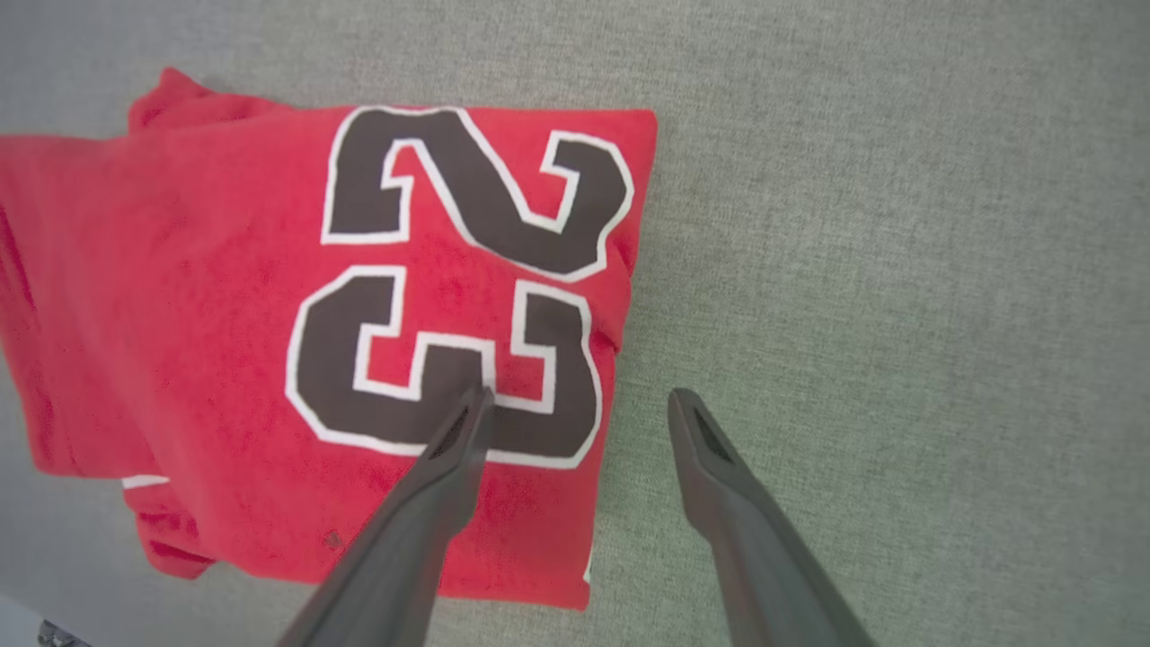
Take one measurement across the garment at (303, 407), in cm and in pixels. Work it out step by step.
Physical size ≈ 12.3 cm
Edge pixels: (289, 579), (330, 109)
Size in the image = √((330 - 289)² + (579 - 109)²) = 472 px
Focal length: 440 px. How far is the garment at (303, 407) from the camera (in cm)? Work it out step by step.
Distance = focal length · physical size / size in the image = 440 · 12.3 / 472 = 11.5 cm
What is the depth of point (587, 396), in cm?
10.4
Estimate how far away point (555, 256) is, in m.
0.103
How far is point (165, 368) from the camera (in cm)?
11.6
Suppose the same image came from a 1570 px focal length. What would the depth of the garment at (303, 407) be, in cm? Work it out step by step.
Distance = focal length · physical size / size in the image = 1570 · 12.3 / 472 = 40.9 cm
